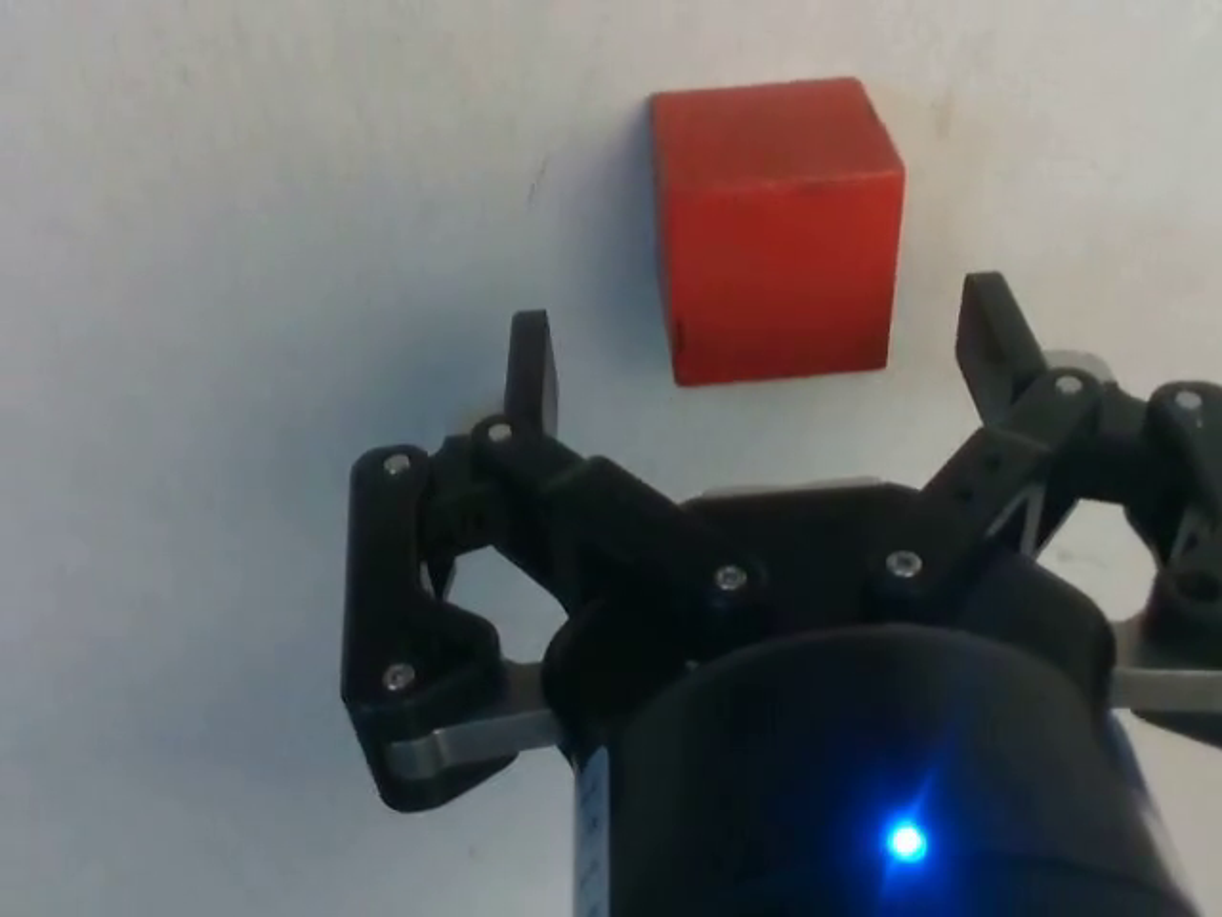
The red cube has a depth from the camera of 24 centimeters.
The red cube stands 5 centimeters high.
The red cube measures 5 centimeters across.
